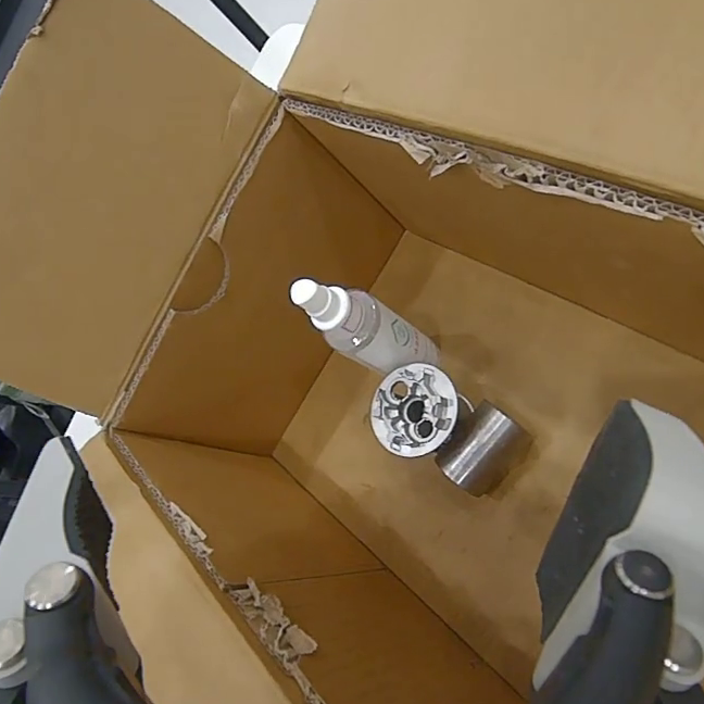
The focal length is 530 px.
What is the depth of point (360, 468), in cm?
39.0
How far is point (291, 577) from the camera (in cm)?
28.3
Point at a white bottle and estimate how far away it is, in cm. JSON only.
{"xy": [357, 324], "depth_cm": 29.3}
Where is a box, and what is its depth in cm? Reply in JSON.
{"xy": [632, 128], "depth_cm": 17.3}
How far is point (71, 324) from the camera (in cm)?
30.2
